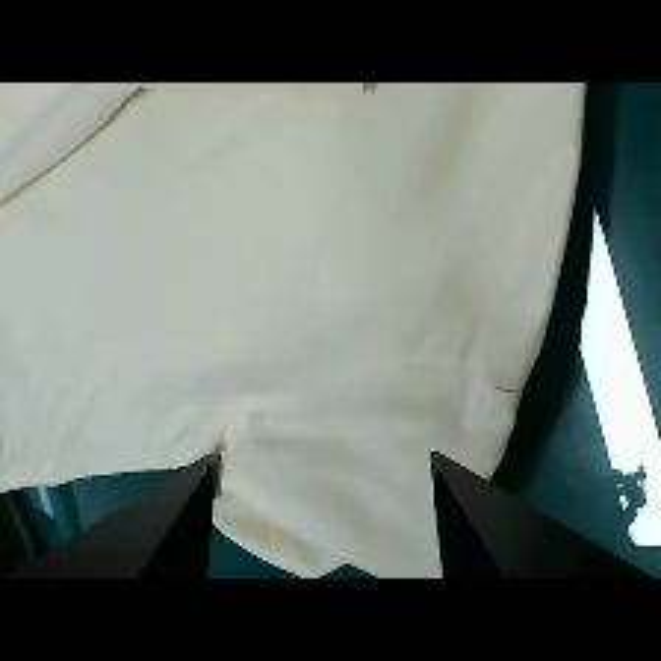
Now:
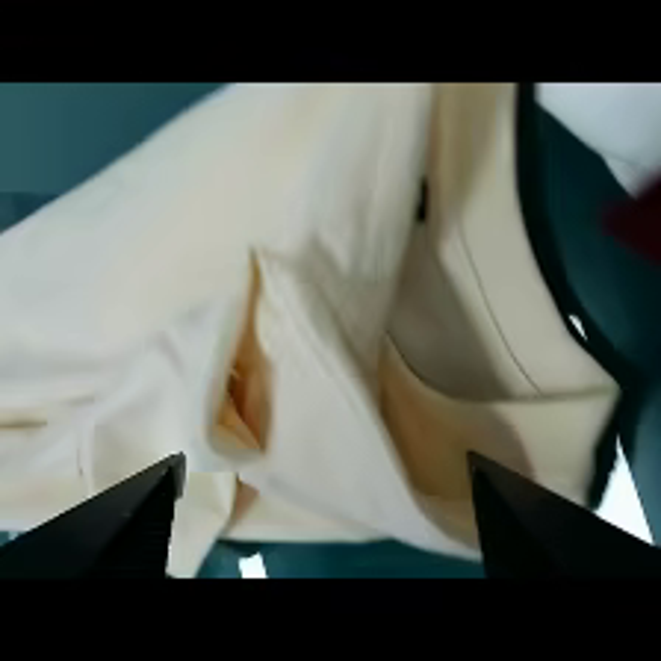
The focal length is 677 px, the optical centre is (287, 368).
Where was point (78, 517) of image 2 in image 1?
on the gripper
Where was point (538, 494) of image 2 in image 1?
on the gripper
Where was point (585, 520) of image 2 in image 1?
on the gripper
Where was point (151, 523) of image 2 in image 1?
on the gripper
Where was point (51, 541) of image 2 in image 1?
on the gripper
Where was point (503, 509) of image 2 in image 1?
on the gripper
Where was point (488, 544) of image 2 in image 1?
on the gripper
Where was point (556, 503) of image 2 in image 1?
on the gripper
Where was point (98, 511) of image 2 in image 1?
on the gripper
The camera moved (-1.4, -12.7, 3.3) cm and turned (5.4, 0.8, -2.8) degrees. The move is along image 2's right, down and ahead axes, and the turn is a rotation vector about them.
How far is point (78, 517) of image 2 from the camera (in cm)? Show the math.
Match in image 1: it moves with the camera, so can't triangulate
Depth: about 13.1 cm
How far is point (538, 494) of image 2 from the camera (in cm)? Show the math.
Match in image 1: it moves with the camera, so can't triangulate
Depth: about 13.6 cm
